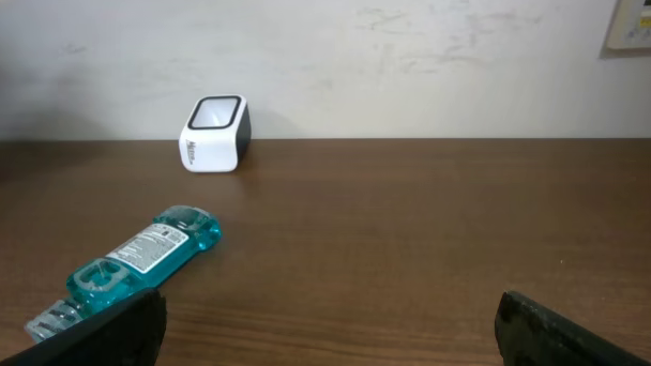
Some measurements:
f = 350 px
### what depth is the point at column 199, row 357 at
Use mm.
272 mm

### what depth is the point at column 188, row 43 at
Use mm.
589 mm

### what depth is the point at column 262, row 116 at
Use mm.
638 mm

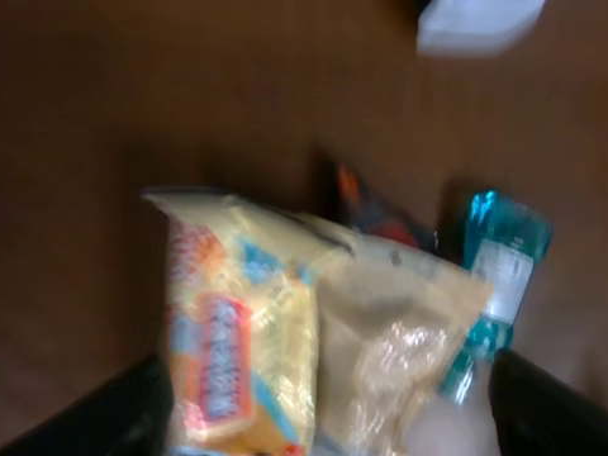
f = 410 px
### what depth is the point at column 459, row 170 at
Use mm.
360 mm

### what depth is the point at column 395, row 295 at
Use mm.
321 mm

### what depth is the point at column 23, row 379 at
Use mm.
306 mm

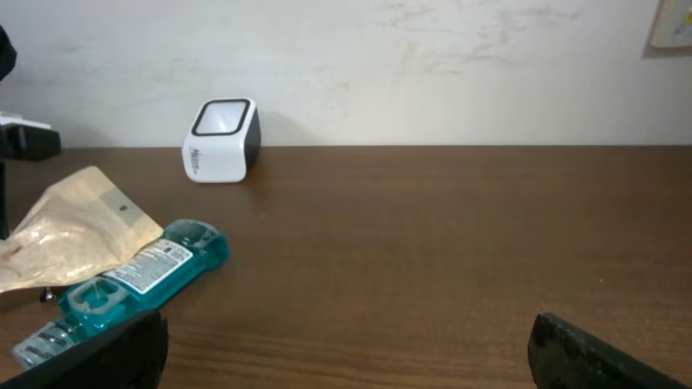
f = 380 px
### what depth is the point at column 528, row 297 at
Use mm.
325 mm

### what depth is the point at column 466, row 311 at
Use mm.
316 mm

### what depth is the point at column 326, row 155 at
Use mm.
608 mm

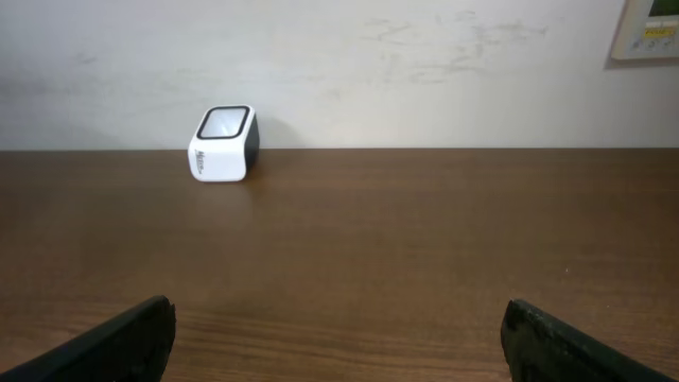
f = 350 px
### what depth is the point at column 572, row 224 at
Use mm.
398 mm

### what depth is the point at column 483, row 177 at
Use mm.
507 mm

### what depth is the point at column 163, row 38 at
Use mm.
584 mm

